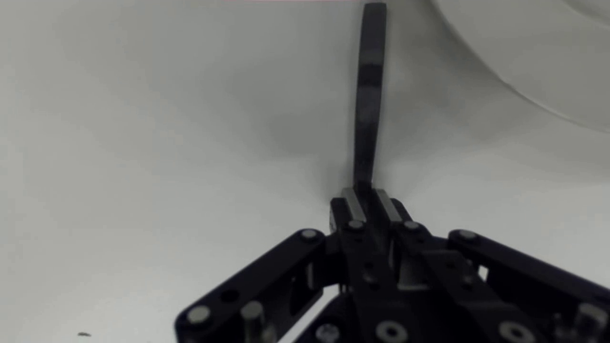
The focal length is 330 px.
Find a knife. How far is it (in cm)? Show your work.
Position in the image: (369, 95)
Opposite edges: (355, 95), (381, 97)
Apparent size = sqrt((381 - 355)^2 + (97 - 95)^2) = 26 px
True size ≈ 1.2 cm
Depth = focal length * true size / apparent size = 330 * 1.2 / 26 = 15.2 cm
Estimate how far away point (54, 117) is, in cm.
16.2
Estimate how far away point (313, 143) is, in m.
0.16
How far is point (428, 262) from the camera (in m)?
0.10
